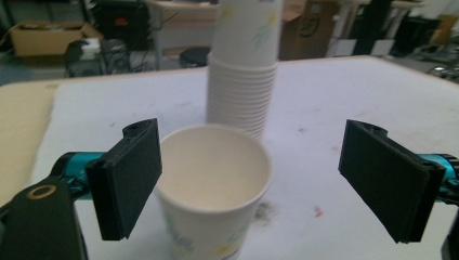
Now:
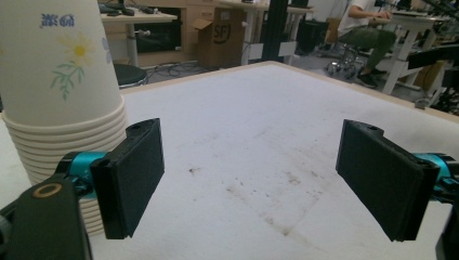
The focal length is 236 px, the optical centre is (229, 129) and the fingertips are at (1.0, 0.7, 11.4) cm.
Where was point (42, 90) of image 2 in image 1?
[246, 41]
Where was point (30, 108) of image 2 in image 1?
[233, 52]
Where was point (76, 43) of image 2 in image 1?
[271, 14]
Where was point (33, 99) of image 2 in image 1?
[237, 46]
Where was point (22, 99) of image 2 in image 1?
[230, 45]
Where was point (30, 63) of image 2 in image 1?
[246, 23]
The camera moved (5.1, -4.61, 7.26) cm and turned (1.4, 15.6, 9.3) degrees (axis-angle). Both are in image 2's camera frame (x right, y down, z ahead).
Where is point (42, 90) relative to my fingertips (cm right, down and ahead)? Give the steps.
In image 1: (246, 41)
Lens distortion: small
Corrected for the turn = (246, 41) rotated by (-1.4, -15.6, -9.3) degrees = (167, 49)
Disparity in x = 167 - 42 = 125 px
Pixels from centre = 167 - 229 = -62 px
Depth = (focal length · move right - pixels from centre · move ahead) / disparity = (236 · 5.1 - (-62) · 7.26) / 125 = (1203.6 - (-450.12)) / 125 = 1653.72 / 125 = 13.2 cm
Right of the camera = (x - centre x) · depth / focal length = (42 - 229) · 13.2 / 236 = -10.5 cm
Down from the camera = (y - centre y) · depth / focal length = (90 - 129) · 13.2 / 236 = -2.2 cm
From the fingertips = (right, down, depth) - fingertips = (-10.5, -2.2, 13.2) - (1.0, 0.7, 11.4) = (-11.5, -2.9, 1.8) cm
Is that point where the fingertips would close? no
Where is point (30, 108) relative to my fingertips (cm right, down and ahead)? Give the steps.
In image 1: (233, 52)
Lens distortion: small
Corrected for the turn = (233, 52) rotated by (-1.4, -15.6, -9.3) degrees = (155, 61)
Disparity in x = 155 - 30 = 125 px
Pixels from centre = 155 - 229 = -74 px
Depth = (focal length · move right - pixels from centre · move ahead) / disparity = (236 · 5.1 - (-74) · 7.26) / 125 = (1203.6 - (-537.24)) / 125 = 1740.84 / 125 = 13.9 cm
Right of the camera ≈ -11.9 cm
Down from the camera ≈ -1.2 cm
From the fingertips = (right, down, depth) - fingertips = (-11.9, -1.2, 13.9) - (1.0, 0.7, 11.4) = (-12.9, -1.9, 2.5) cm
Is that point where the fingertips would close? no
